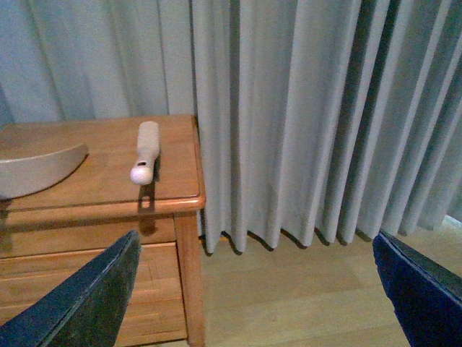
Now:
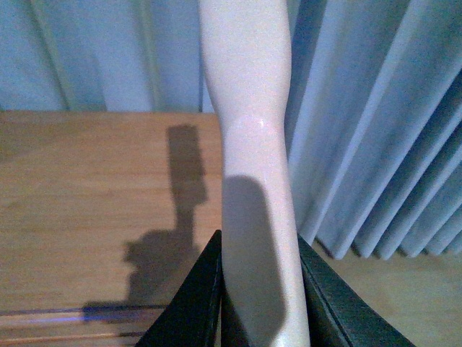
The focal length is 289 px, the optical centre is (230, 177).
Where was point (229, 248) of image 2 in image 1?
moved
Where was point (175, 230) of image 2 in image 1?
hidden
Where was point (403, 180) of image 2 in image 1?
[341, 161]
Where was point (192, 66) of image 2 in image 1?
[157, 80]
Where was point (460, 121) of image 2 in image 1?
[366, 104]
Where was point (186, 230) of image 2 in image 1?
hidden
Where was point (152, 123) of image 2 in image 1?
[128, 122]
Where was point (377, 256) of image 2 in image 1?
[341, 240]
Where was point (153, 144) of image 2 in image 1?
[128, 132]
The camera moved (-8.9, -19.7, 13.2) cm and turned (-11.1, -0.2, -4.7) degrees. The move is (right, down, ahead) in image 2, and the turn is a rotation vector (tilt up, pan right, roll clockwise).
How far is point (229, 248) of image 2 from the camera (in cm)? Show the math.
In image 1: it moved, so can't triangulate
Depth by eye ~ 8.1 cm
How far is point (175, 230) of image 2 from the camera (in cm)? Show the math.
In image 1: hidden, so can't triangulate
Depth by eye ~ 36.9 cm
